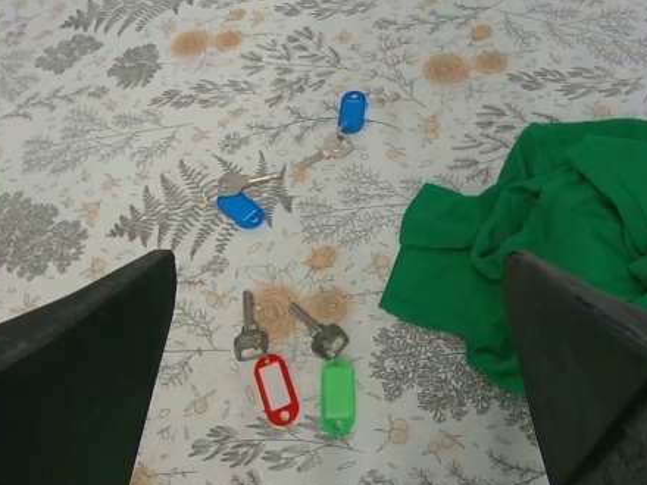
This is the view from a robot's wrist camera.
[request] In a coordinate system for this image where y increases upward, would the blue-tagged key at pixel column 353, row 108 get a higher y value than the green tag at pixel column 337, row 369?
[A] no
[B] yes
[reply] B
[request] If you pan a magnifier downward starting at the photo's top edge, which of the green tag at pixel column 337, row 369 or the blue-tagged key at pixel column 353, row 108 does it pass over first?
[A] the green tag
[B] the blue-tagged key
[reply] B
